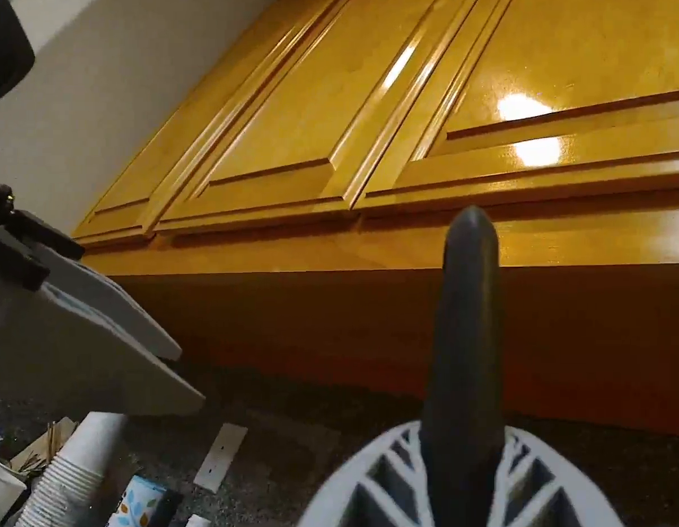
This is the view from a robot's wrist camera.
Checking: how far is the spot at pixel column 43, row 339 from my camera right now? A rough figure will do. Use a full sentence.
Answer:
In camera coordinates, the spot at pixel column 43, row 339 has a depth of 14 centimeters.
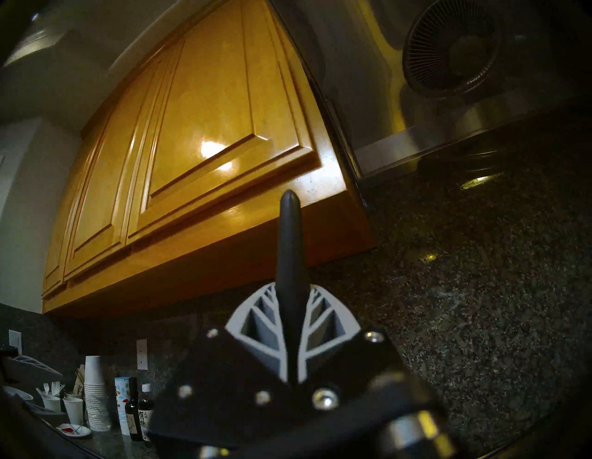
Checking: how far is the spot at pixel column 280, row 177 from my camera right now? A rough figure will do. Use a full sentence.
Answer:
In camera coordinates, the spot at pixel column 280, row 177 has a depth of 31 centimeters.
